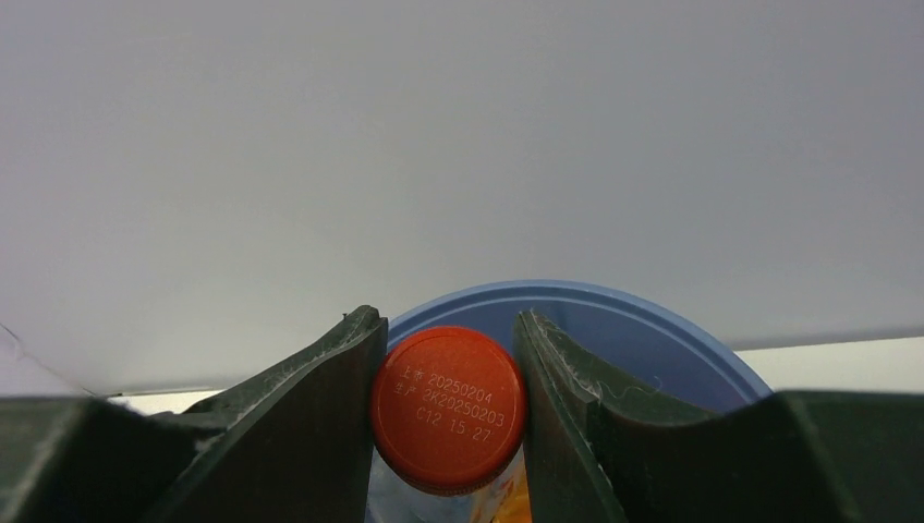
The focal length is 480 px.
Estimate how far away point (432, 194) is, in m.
0.395
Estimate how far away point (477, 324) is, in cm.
28.5
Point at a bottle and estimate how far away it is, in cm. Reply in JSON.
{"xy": [447, 405], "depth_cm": 11.2}
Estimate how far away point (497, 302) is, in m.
0.278
